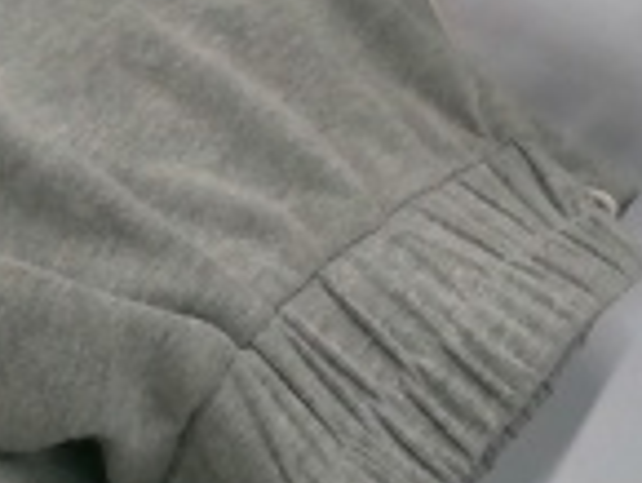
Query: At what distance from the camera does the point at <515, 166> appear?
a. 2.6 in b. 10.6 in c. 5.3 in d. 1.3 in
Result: b. 10.6 in
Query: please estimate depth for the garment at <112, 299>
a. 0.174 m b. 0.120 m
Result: a. 0.174 m
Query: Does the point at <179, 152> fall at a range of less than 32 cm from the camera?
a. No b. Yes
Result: b. Yes
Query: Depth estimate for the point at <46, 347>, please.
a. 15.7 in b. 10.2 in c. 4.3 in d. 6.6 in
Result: d. 6.6 in
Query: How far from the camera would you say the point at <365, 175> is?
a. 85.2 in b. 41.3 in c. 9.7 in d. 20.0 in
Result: c. 9.7 in
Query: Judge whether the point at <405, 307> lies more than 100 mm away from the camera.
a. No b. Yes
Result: b. Yes
